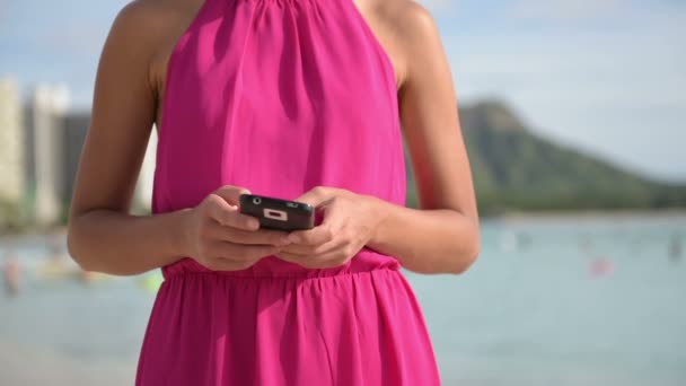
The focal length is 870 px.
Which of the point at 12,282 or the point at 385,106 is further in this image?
the point at 12,282

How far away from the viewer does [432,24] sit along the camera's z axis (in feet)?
4.06

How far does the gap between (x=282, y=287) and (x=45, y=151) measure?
6957 centimetres

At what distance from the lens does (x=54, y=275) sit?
26266 millimetres

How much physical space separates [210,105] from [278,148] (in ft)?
0.34

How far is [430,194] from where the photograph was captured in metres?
1.24

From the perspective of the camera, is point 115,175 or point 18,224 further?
point 18,224

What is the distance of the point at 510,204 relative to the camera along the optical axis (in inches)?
2862

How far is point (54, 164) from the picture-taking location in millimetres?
67938

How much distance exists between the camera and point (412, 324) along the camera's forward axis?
1172 millimetres

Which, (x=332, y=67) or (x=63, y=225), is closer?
(x=332, y=67)

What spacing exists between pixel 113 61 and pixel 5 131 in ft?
219

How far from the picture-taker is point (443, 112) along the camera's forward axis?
1229 mm

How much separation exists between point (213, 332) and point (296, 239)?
233mm

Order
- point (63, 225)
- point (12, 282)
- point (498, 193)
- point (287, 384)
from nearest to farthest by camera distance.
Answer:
1. point (287, 384)
2. point (12, 282)
3. point (63, 225)
4. point (498, 193)

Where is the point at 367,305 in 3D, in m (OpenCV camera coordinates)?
(0.03, 0.15, 1.12)

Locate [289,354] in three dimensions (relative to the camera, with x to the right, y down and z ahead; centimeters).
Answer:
(-7, 20, 109)

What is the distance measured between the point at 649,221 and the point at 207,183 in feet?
237

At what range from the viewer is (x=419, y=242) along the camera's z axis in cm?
115

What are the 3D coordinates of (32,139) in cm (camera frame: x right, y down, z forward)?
(-2356, -406, 6581)

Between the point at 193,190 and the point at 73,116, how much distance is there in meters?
71.4

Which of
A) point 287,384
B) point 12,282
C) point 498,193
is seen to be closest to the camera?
point 287,384

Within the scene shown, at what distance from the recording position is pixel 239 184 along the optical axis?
3.58ft
